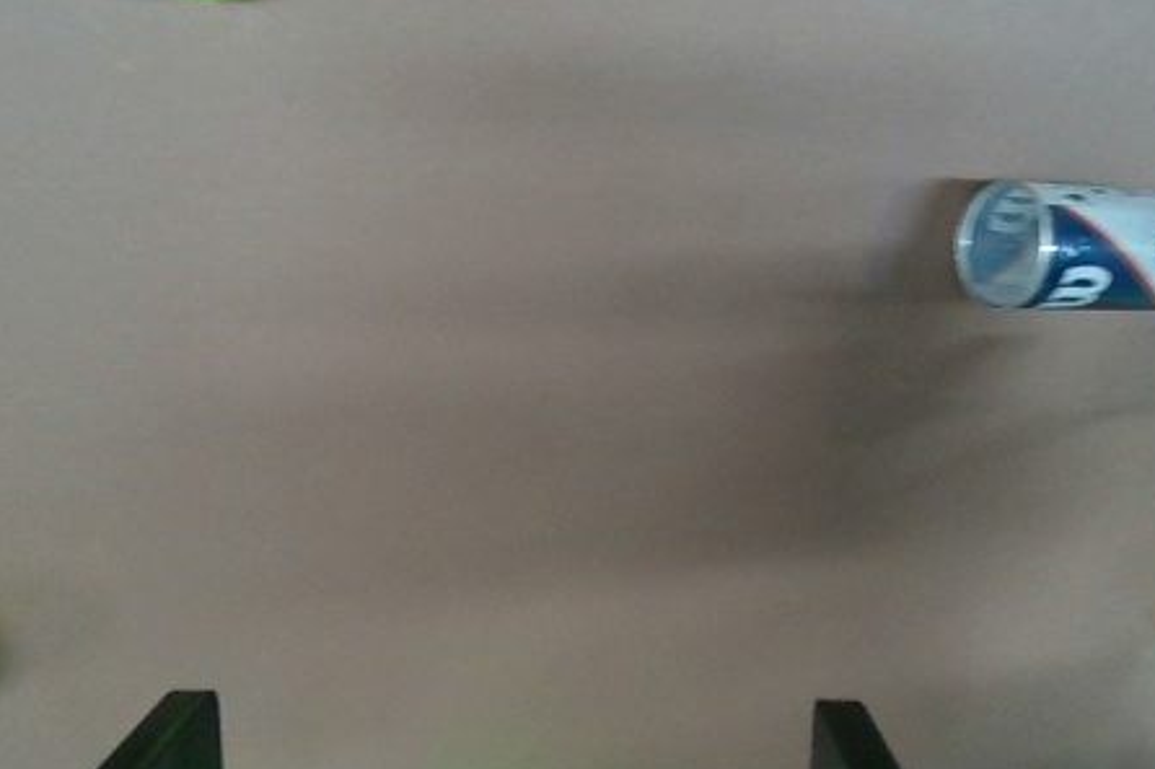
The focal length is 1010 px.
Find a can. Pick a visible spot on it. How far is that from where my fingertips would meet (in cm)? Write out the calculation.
Where the fingertips would meet: pixel (517, 755), depth ≈ 16.4 cm
Can: pixel (1034, 247), depth ≈ 54.5 cm
Forward = object depth - fingertip depth = 54.5 - 16.4 = 38.1 cm
Right of the fingertips ≈ 25.8 cm
Down from the fingertips ≈ -13.3 cm
Total distance = √(forward² + right² + down²) = √(38.1² + 25.8² + (-13.3)²) = 47.9 cm
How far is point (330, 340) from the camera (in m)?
0.540
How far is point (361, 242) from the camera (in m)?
0.524
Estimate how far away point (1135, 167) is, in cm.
62.7
